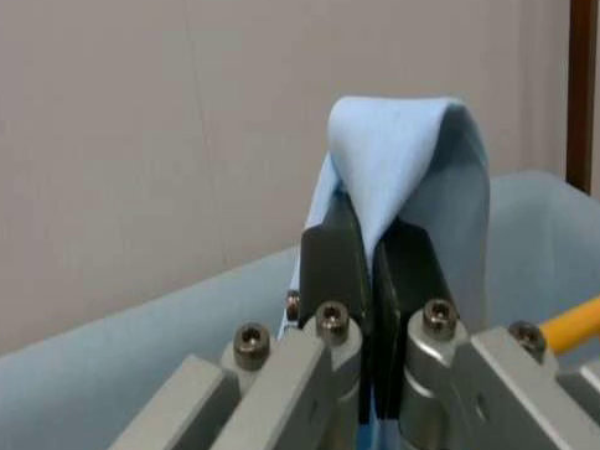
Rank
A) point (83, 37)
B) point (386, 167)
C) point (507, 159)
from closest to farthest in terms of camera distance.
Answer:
point (386, 167) < point (83, 37) < point (507, 159)

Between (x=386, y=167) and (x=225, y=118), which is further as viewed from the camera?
(x=225, y=118)

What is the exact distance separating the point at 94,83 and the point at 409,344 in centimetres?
60.8

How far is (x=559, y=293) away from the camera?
0.716 m

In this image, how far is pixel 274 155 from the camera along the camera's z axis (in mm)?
713

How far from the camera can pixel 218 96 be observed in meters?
0.657

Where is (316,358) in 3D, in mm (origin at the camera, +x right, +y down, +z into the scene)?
(3, 20, 81)

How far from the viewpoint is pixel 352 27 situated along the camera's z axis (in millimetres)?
716

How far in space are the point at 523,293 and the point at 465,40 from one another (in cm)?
39.5

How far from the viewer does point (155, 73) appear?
61.4 centimetres

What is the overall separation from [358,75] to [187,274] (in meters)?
0.406

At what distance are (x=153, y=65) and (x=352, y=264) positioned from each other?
57.8cm

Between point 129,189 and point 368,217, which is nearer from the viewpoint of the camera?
point 368,217

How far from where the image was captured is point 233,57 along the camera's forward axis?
0.654m

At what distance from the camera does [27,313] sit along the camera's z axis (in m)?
0.603

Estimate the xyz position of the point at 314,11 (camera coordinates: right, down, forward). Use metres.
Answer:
(0.025, -0.274, 0.687)

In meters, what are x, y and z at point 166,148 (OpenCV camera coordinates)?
(-0.209, -0.091, 0.642)

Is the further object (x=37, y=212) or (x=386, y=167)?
(x=37, y=212)

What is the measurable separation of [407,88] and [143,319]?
56.3cm

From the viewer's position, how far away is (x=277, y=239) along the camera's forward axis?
2.439 feet

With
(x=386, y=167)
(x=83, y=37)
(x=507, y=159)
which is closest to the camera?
(x=386, y=167)

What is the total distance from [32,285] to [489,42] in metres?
0.896

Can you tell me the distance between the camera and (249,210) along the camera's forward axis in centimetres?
71.5
